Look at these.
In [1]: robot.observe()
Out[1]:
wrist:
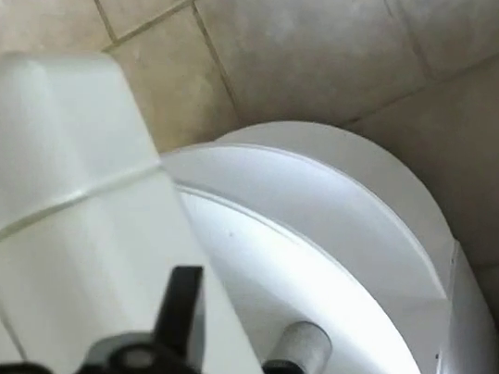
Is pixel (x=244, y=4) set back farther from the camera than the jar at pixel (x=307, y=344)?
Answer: yes
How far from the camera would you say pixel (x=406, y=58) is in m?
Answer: about 1.116 meters
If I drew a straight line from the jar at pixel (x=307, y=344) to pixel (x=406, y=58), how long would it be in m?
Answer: about 0.708 meters
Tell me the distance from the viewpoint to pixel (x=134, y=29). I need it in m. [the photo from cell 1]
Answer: about 1.269 meters
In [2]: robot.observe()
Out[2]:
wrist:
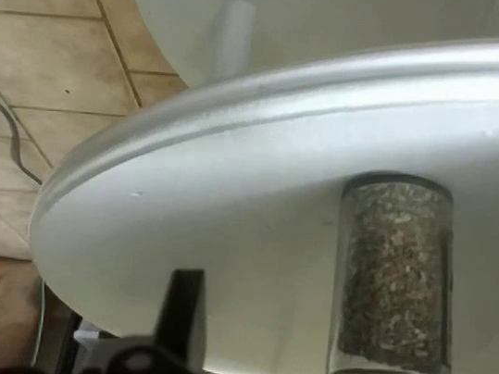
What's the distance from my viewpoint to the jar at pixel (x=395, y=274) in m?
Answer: about 0.235 meters
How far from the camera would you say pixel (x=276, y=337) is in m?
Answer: about 0.476 meters
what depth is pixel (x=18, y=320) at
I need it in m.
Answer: about 2.528 meters
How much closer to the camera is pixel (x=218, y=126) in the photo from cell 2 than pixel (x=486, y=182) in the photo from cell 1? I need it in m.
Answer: 0.864 meters
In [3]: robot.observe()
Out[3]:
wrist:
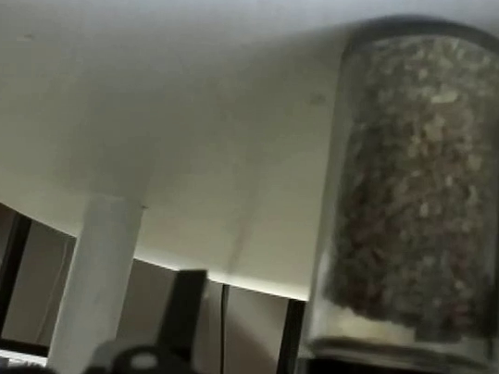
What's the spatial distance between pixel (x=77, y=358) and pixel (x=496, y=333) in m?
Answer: about 0.231 meters
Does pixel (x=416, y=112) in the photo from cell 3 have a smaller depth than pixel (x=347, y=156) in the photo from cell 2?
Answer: yes
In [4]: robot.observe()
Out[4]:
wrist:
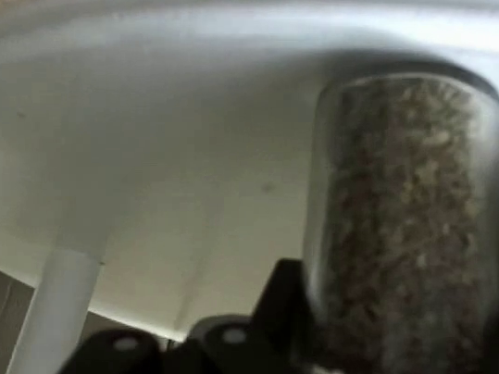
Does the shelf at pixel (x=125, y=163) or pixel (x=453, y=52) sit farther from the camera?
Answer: the shelf at pixel (x=125, y=163)
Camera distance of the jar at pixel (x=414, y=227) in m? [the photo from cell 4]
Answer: about 0.136 meters
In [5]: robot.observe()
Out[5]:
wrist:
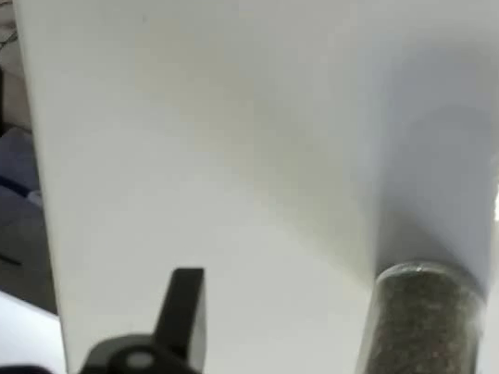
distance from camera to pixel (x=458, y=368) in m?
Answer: about 0.228 meters
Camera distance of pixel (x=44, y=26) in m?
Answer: about 0.223 meters
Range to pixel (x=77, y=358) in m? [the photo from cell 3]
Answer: about 0.322 meters
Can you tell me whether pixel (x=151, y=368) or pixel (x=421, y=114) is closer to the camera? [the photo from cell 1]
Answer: pixel (x=151, y=368)
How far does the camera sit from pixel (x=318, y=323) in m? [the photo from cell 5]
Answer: about 0.306 meters
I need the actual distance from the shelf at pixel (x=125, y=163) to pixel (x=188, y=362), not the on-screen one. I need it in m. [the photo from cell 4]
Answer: about 0.133 meters
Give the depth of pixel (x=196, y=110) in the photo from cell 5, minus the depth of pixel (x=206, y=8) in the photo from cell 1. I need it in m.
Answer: -0.985 meters
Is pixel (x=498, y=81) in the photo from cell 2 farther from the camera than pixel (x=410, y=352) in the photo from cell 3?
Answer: yes
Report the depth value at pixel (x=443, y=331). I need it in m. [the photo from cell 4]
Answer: about 0.128 meters
